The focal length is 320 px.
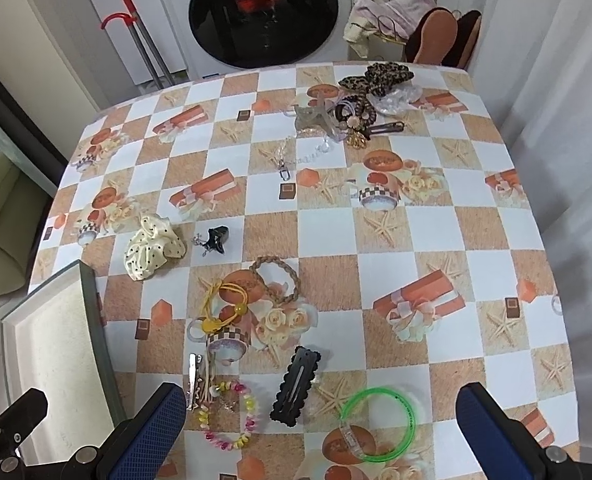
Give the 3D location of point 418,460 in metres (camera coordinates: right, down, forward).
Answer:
(0.121, 0.216, 0.246)

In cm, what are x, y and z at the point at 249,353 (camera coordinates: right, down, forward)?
(-5.1, 11.8, 32.1)

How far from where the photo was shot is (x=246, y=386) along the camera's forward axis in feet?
0.988

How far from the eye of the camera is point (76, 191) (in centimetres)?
48.1

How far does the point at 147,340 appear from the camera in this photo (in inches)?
13.43

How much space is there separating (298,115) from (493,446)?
469 millimetres

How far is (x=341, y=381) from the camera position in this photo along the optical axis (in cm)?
29.7

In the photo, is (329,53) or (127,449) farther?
(329,53)

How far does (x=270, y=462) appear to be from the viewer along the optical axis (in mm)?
264

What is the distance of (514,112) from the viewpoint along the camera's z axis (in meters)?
0.568

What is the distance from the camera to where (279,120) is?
18.76 inches

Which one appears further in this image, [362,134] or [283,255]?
[362,134]

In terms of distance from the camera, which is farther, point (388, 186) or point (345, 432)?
point (388, 186)

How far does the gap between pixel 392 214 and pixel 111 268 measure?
38.1cm

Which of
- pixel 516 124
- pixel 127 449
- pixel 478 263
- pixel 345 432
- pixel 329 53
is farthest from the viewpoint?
pixel 329 53

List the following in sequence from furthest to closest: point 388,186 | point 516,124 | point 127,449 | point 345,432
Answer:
point 516,124
point 388,186
point 345,432
point 127,449

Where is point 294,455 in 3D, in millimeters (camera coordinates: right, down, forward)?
(-4, 211, 265)

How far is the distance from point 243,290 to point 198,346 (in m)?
0.081

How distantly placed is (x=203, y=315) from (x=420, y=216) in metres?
0.284

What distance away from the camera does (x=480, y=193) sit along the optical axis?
1.260 feet

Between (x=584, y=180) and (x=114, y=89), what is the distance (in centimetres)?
139.0

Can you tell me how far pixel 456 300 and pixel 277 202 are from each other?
0.806 feet

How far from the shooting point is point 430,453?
24.8 centimetres
